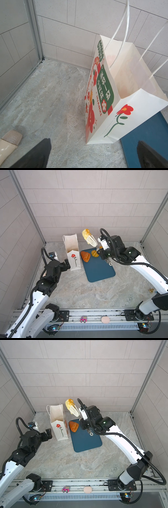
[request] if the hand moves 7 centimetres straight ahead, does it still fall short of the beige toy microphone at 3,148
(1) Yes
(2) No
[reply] 1
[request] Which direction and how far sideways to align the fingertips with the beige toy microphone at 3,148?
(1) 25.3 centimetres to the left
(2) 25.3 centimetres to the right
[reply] 1
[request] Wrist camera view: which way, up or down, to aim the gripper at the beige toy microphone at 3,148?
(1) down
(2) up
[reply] 1
